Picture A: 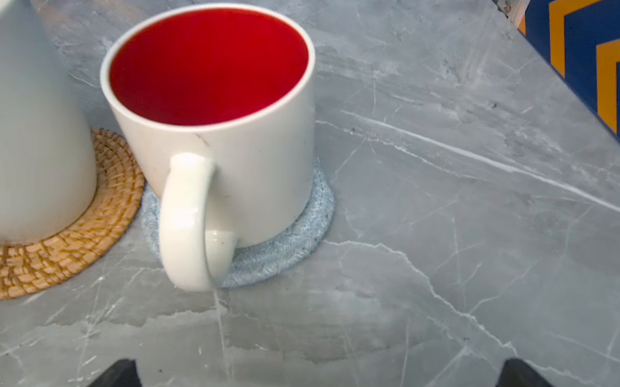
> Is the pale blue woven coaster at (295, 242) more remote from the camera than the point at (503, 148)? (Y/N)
N
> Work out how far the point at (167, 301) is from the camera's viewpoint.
The camera is separated from the point at (167, 301) by 0.18 meters.
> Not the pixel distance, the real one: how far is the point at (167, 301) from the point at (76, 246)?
The 3D distance between the point at (167, 301) and the point at (76, 246) comes to 0.06 meters.
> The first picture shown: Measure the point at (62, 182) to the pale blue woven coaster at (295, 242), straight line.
A string stretched from the point at (62, 182) to the pale blue woven coaster at (295, 242) would measure 0.11 meters.
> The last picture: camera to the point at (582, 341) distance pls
The camera sees the point at (582, 341) at a depth of 0.17 meters.
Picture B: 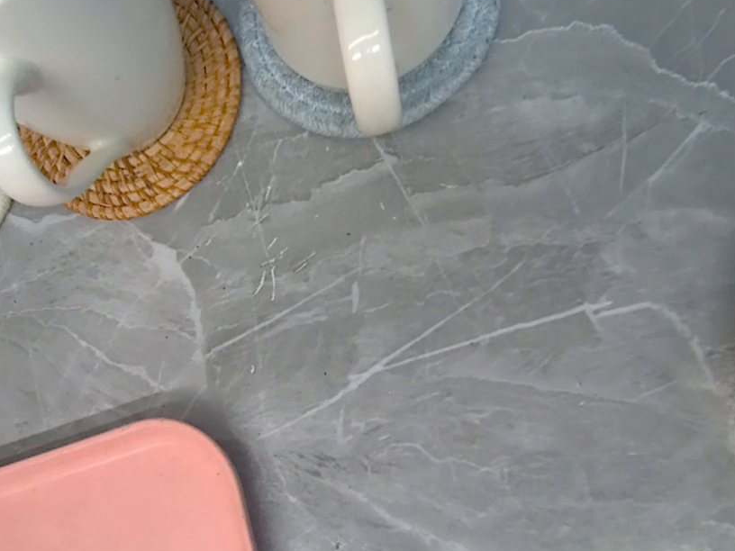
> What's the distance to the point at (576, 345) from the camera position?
Looking through the camera, the point at (576, 345) is about 0.23 meters away.
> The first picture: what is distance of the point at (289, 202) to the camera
The picture puts the point at (289, 202) at a depth of 0.17 meters.
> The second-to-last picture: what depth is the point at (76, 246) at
The point at (76, 246) sits 0.19 meters from the camera.
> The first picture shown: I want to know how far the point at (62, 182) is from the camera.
The depth of the point at (62, 182) is 0.17 meters.
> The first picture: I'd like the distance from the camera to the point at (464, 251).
The depth of the point at (464, 251) is 0.19 meters.
